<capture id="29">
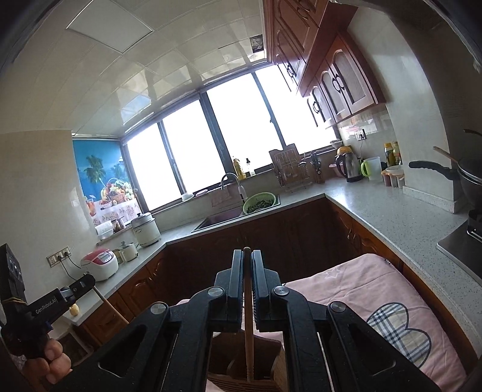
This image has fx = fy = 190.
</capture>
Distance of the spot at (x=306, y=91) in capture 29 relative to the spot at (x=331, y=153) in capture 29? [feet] 2.2
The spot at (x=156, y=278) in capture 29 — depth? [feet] 4.1
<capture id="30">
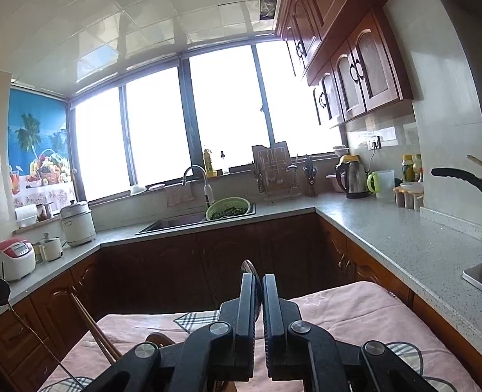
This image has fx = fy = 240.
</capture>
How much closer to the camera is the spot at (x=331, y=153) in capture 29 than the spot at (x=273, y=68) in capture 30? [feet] 1.2
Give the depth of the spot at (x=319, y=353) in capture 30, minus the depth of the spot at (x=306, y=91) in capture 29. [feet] -4.8
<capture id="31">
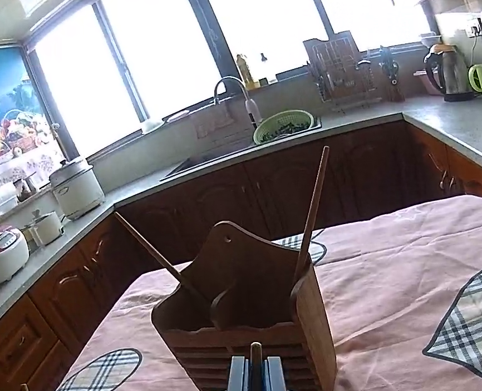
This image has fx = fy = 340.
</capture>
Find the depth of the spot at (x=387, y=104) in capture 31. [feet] 4.9
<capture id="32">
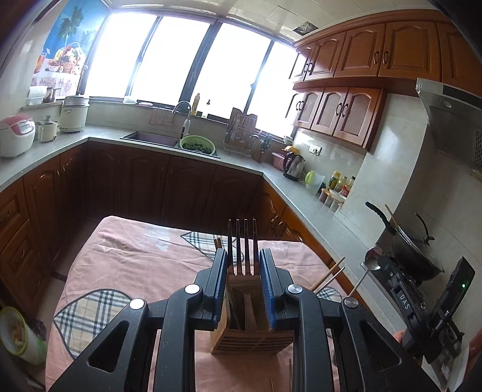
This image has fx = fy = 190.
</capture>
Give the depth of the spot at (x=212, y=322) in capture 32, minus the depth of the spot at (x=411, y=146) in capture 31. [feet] -4.0
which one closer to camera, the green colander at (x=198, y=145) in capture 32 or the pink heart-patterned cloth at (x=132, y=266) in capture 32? pink heart-patterned cloth
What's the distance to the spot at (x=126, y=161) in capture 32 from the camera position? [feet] 4.3
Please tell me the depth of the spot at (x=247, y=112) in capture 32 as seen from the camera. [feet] 7.1
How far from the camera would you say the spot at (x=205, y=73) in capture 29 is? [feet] 5.1
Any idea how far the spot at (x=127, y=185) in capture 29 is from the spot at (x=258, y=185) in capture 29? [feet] 5.4
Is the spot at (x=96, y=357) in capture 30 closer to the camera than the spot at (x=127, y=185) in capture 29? Yep.
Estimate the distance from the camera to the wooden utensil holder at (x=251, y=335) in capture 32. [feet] 0.8
